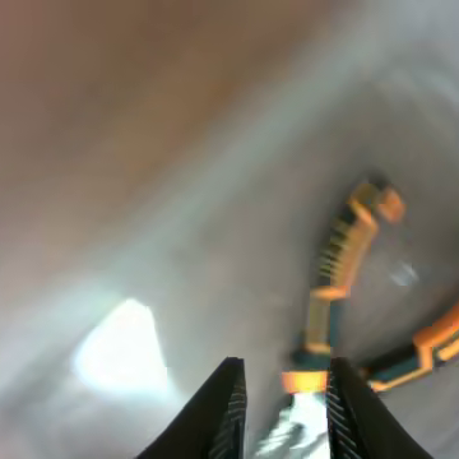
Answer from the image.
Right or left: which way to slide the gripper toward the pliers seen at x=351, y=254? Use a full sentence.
The pliers seen at x=351, y=254 is positioned to the gripper's right.
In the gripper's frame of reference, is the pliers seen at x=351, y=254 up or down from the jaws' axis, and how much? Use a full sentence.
In the gripper's own frame, the vertical correction needed to align with the pliers seen at x=351, y=254 is 2.8 cm down.
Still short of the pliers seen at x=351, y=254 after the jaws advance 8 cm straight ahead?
Yes.
